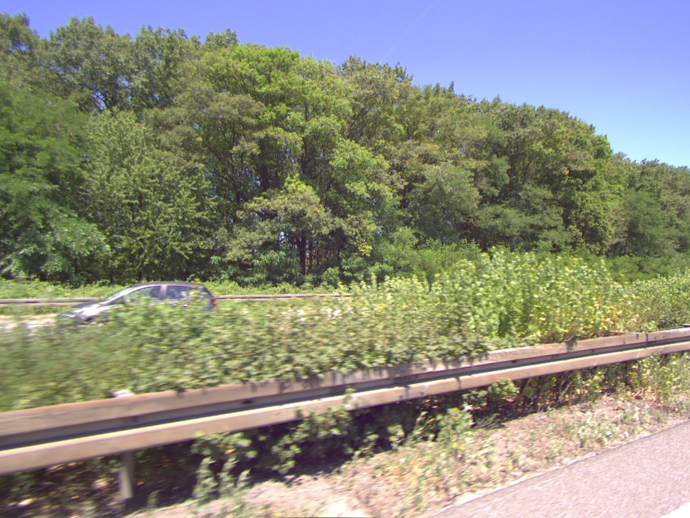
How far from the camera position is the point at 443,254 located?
35.1 metres

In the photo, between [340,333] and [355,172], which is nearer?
[340,333]

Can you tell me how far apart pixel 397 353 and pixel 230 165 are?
105 ft

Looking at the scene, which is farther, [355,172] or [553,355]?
[355,172]

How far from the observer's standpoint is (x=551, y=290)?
4601 millimetres

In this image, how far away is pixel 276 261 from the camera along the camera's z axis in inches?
1159

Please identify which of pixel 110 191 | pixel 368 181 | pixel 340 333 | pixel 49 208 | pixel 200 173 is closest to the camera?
pixel 340 333

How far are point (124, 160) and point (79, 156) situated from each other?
2380 mm

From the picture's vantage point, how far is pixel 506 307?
4.60 meters

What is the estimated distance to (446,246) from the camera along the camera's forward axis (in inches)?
1358

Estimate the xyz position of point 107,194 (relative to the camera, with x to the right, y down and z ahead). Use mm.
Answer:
(-14242, -3731, 25000)

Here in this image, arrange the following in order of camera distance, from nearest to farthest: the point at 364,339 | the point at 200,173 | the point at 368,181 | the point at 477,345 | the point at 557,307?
the point at 364,339 < the point at 477,345 < the point at 557,307 < the point at 200,173 < the point at 368,181

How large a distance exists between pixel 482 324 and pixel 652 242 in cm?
6676

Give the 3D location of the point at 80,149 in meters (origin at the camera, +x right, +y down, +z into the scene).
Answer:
(-15.93, -6.34, 25.13)

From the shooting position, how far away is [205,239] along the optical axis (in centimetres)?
2887

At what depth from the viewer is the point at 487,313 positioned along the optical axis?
457 centimetres

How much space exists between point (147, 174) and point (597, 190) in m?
51.6

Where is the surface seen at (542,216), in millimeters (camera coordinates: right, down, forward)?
(22490, -4597, 49244)

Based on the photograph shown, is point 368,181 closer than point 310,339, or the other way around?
point 310,339

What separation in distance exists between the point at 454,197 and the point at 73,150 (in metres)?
27.8

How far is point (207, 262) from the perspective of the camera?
102 ft

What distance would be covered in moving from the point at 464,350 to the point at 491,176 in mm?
48376

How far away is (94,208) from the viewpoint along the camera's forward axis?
2559cm
